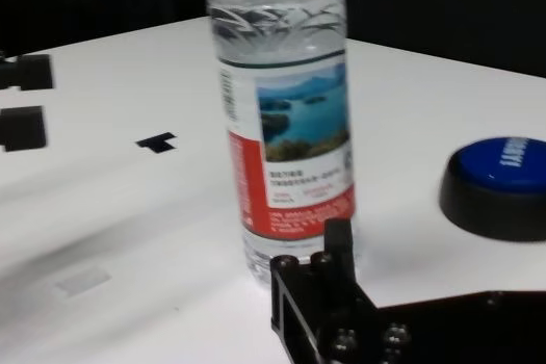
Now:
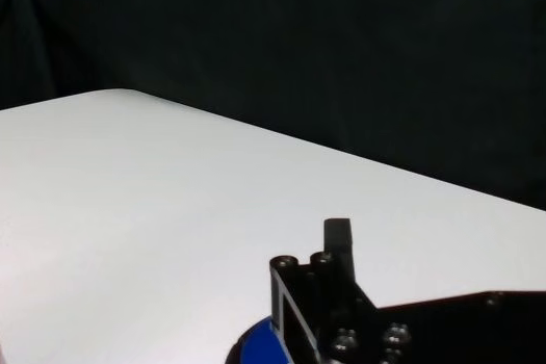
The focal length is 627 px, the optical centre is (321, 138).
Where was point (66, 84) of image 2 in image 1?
[183, 10]
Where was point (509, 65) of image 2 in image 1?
out of view
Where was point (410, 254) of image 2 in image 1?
[540, 124]
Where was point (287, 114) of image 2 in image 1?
[402, 30]
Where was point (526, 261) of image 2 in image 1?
out of view
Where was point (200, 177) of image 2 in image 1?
hidden
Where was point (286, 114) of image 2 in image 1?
[401, 30]
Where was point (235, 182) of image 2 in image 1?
[373, 81]
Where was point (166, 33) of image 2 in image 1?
out of view
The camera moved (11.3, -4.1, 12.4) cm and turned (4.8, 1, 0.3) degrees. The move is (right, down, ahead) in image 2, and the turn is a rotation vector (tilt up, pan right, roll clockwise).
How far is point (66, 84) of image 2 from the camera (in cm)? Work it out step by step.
Same point in image 1: (183, 10)
Lens distortion: small
Without the rotation = (183, 10) rotated by (-4.8, -1, -0.3) degrees = (173, 64)
Shift in x = 173 - 66 = 107 px
Pixels from centre = 173 - 321 = -148 px
Depth = (focal length × move right - pixels from centre × move ahead) / shift = (627 × 11.3 - (-148) × 12.4) / 107 = (7085.1 - (-1835.2)) / 107 = 8920.3 / 107 = 83.4 cm
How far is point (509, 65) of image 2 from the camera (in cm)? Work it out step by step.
Same point in image 1: out of view, so can't triangulate
Estimated depth ≈ 42.6 cm
